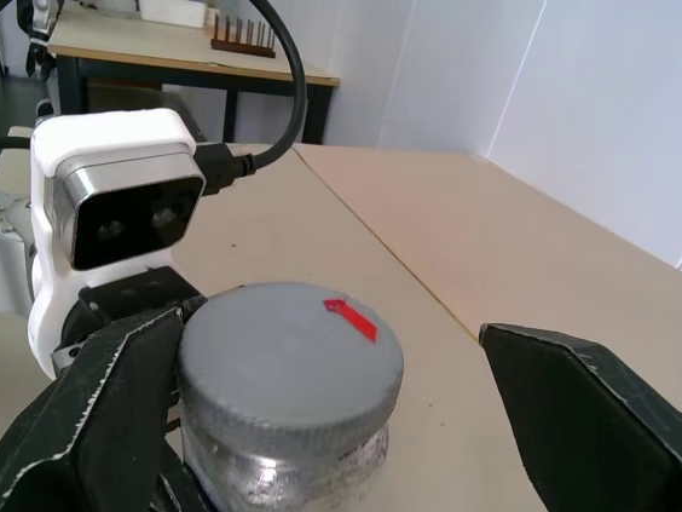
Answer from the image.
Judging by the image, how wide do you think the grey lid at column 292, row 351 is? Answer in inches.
About 1.7in
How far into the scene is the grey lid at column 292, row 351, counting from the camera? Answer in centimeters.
About 9.6cm
